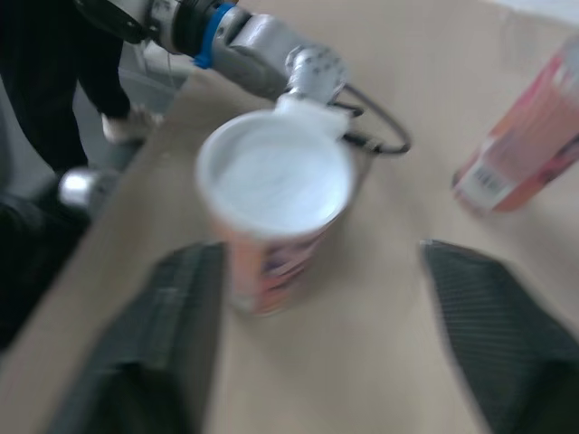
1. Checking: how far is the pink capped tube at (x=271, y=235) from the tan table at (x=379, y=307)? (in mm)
Somewhere around 164 mm.
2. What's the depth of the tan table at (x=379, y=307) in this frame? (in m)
Depth: 0.272 m.
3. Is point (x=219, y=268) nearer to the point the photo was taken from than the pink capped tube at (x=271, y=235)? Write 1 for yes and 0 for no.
1
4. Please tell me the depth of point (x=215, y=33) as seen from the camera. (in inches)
About 11.6 in.
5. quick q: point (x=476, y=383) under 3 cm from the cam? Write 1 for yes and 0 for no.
0
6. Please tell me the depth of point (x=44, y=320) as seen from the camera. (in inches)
About 9.7 in from the camera.
